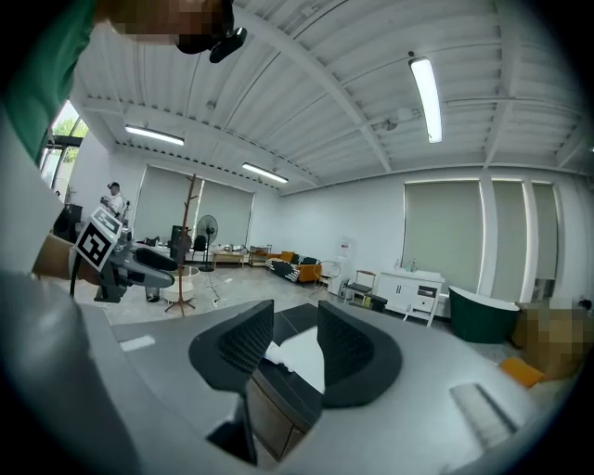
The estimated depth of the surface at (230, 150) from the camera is 2.66 m.
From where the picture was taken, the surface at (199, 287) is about 2.16 m away.
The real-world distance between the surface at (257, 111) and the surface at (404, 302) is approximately 3.55 m.
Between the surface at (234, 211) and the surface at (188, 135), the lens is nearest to the surface at (188, 135).
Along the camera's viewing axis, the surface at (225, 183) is 3.83 m out.
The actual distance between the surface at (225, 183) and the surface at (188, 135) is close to 1.84 m.
